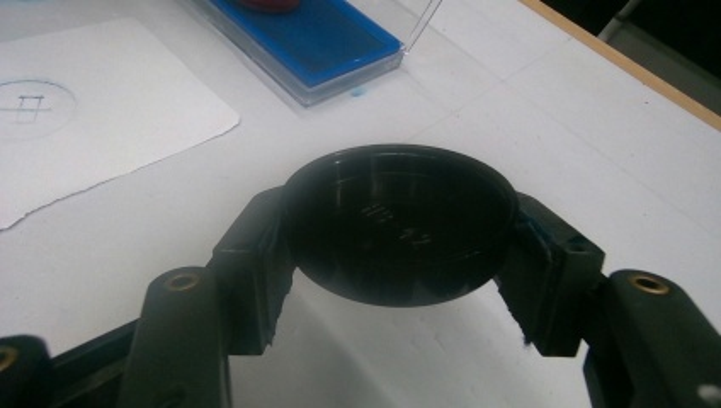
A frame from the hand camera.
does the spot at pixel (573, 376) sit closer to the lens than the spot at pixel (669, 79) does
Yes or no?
yes
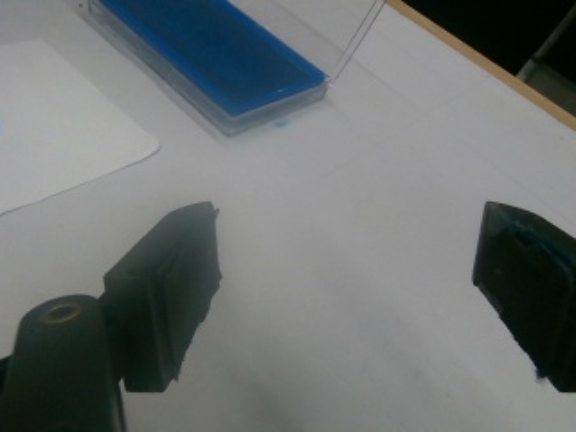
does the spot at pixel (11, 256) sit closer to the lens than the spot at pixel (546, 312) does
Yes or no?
no
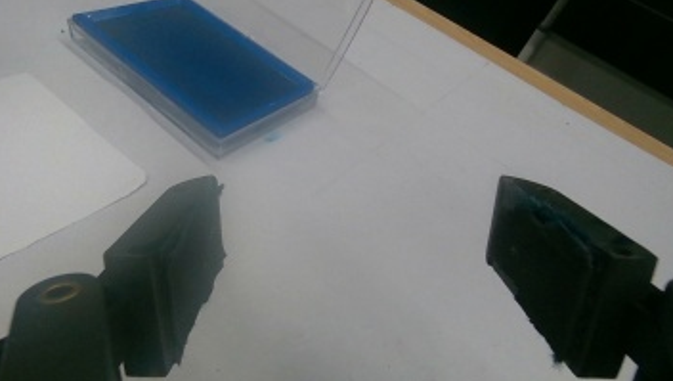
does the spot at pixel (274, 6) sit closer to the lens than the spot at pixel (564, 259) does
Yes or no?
no
